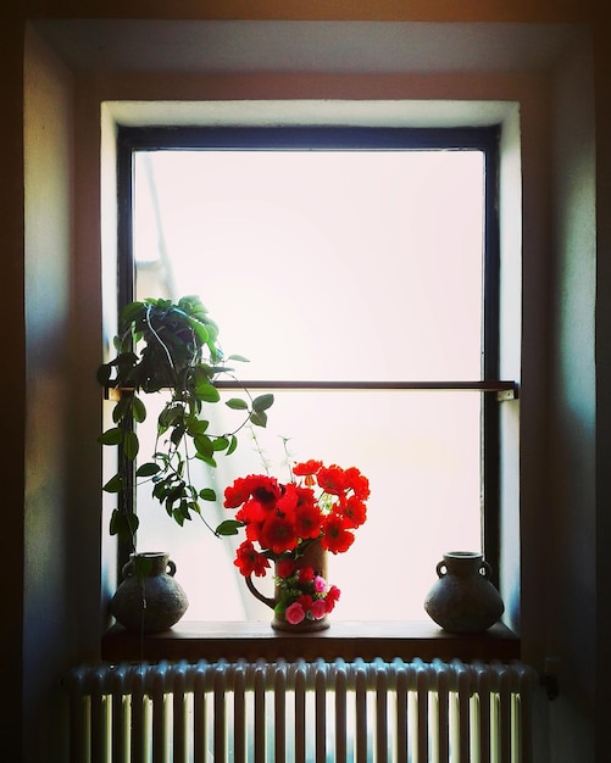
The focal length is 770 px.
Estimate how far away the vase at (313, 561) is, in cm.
191.8
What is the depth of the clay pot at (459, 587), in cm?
189.6
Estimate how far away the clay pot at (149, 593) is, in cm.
189.4
